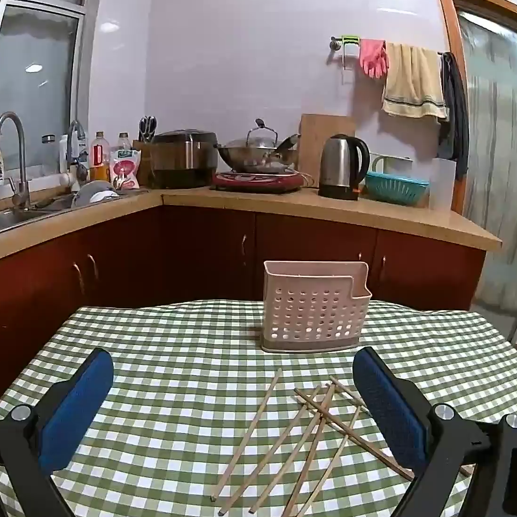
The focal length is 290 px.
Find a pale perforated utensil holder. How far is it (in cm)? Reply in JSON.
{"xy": [316, 302], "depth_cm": 44.5}
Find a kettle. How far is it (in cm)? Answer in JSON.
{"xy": [344, 165], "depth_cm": 90.4}
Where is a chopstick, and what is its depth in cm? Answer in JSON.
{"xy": [232, 464], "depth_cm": 27.9}
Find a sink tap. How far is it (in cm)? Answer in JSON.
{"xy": [23, 194], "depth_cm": 85.4}
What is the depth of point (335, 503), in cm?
22.0
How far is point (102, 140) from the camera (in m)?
1.11
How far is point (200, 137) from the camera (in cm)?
106.7
